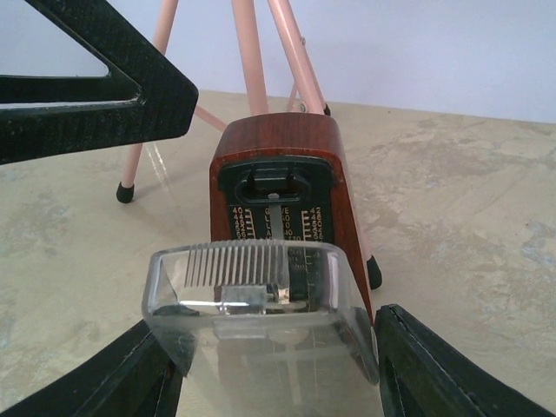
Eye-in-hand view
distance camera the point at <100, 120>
8.2 centimetres
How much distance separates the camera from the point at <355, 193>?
38.7 centimetres
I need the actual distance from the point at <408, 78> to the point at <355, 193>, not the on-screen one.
23.6 centimetres
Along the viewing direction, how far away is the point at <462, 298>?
27.0 centimetres
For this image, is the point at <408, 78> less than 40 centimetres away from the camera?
no
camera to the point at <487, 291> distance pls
27.3 centimetres
